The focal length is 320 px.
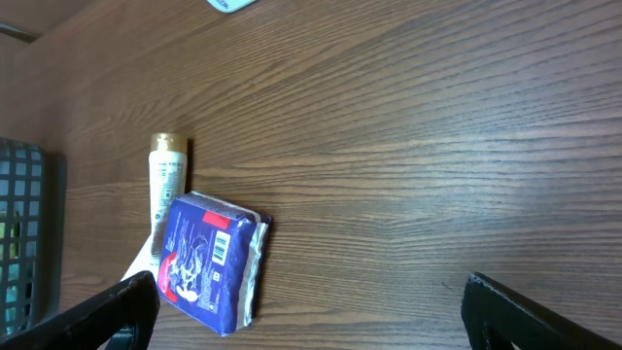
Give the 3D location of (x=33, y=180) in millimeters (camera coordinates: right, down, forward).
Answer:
(-521, 13, 592)

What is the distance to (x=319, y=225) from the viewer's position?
33.9 centimetres

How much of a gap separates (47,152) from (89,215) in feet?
0.767

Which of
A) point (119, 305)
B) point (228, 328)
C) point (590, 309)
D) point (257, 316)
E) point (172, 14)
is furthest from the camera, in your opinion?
point (172, 14)

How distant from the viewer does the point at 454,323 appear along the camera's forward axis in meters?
0.267

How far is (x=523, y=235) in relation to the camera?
0.248 metres

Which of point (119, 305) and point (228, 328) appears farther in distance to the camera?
point (228, 328)

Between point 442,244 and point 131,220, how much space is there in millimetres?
465

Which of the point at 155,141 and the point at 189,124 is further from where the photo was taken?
the point at 189,124

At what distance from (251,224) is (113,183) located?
0.352 meters

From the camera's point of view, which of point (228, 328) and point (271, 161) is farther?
point (271, 161)

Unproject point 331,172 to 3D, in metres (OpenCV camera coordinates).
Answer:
(0.025, -0.001, 0.335)

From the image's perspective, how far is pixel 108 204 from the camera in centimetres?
54.5

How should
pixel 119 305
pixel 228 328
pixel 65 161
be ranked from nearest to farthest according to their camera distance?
pixel 119 305
pixel 228 328
pixel 65 161

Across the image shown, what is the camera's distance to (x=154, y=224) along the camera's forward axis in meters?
0.403

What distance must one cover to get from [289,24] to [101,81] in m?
0.422

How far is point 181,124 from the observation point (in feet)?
1.521

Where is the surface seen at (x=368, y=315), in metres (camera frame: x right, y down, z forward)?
(0.059, 0.137, 0.304)

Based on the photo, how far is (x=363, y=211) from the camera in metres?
0.315

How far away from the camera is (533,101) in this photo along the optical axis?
25.2cm

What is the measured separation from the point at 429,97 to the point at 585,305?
0.199m

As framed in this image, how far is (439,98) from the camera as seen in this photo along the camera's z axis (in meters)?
0.287

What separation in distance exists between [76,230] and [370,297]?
1.895 ft
